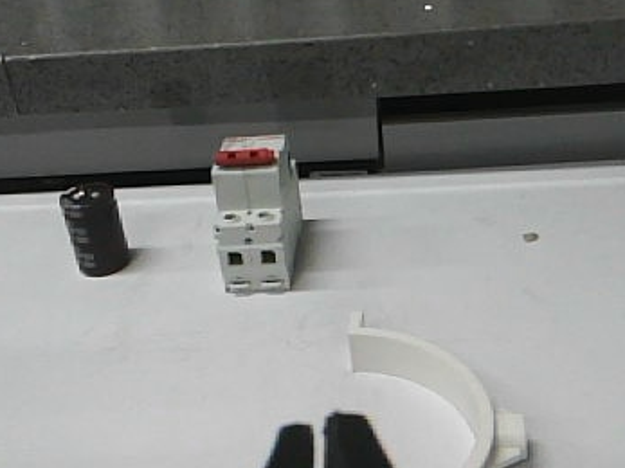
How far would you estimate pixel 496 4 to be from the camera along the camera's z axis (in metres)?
0.549

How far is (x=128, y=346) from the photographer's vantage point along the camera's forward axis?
0.442m

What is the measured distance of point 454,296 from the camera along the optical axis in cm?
45.2

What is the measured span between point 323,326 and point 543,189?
7.22 inches

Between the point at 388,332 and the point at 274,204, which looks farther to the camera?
the point at 274,204

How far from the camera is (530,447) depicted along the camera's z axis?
1.159 ft

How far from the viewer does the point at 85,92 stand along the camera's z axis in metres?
0.558

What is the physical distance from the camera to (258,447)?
369 mm

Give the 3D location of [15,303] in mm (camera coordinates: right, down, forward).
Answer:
(-163, 38, 490)

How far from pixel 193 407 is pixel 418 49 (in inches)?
9.94

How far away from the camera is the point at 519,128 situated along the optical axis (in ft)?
1.847

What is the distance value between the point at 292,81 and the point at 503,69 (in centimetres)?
12.6

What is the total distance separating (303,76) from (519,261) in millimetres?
173

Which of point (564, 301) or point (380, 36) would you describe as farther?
point (380, 36)

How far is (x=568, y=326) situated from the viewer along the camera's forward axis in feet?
1.375

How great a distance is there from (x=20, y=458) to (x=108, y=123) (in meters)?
0.262

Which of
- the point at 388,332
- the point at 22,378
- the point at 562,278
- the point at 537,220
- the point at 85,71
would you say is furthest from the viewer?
the point at 85,71

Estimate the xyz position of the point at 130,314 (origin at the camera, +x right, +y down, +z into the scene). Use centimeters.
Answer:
(-9.6, 4.2, 46.7)

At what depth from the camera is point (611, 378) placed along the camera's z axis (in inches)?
15.11

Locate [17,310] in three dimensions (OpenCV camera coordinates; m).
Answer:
(-0.160, 0.041, 0.482)

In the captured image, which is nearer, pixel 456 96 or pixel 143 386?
pixel 143 386

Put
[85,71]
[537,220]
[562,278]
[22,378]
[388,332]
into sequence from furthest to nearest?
[85,71] → [537,220] → [562,278] → [22,378] → [388,332]

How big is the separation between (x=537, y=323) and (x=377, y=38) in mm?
198
